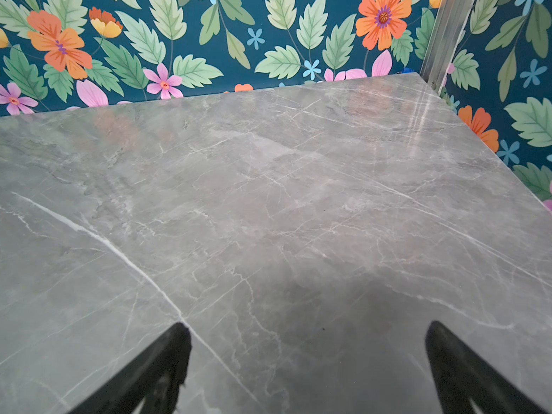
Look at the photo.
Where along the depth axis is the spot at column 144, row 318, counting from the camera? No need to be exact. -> roughly 19 cm
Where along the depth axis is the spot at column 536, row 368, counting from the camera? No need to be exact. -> roughly 13 cm
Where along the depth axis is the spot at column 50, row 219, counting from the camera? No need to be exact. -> roughly 26 cm
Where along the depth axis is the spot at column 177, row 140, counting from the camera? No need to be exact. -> roughly 33 cm
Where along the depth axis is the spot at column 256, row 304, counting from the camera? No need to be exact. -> roughly 18 cm
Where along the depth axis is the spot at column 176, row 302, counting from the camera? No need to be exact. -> roughly 19 cm
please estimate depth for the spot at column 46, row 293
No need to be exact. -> roughly 21 cm
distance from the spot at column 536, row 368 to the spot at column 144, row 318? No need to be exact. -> roughly 26 cm
